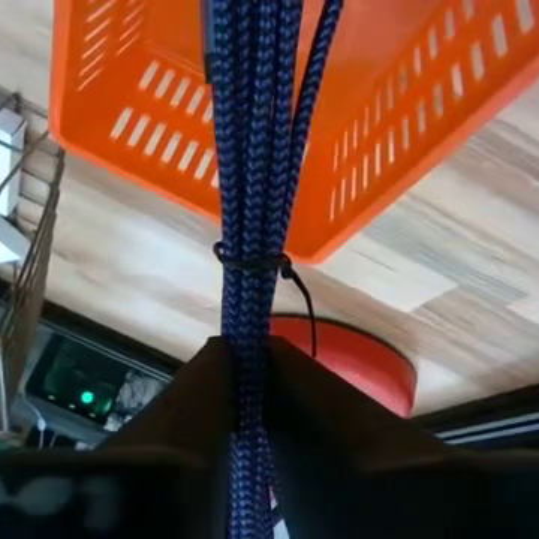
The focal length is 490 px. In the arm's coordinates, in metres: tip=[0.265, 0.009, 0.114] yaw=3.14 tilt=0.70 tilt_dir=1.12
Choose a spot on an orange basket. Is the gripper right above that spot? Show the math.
Orange basket: at (384, 136)
Spot straight below the gripper: (353, 52)
Error right in the image ≈ 0.019 m
Error up in the image ≈ -0.011 m
Image right, in the arm's axes = (cos(yaw), sin(yaw)) = (cos(3.14), sin(3.14)) = (-1.000, 0.002)
Image up, in the arm's axes = (-sin(yaw), cos(yaw)) = (-0.002, -1.000)
Move = error right · image right + error up · image up = 0.019 · (-1.000, 0.002) + (-0.011) · (-0.002, -1.000) = (-0.019, 0.011) m
New position = tip + move = (0.265, 0.009) + (-0.019, 0.011) = (0.246, 0.020) m
Length of the move = √((-0.019)² + 0.011²) = 0.022 m
Lined up (within 0.02 m)? 0.022 ≥ 0.02, so no
